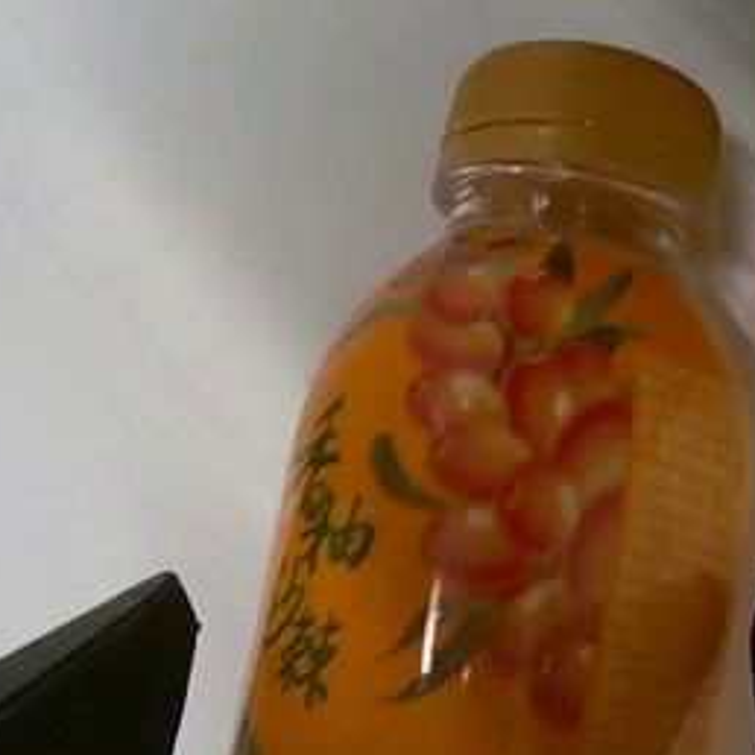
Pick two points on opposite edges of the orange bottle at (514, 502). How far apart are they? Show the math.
True size: about 5.8 cm
Opposite edges: (294, 459), (742, 547)
Size in the image = sqrt((742 - 294)^2 + (547 - 459)^2) = 457 px
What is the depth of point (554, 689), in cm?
12.9
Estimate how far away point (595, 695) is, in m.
0.130
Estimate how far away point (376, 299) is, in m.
0.153
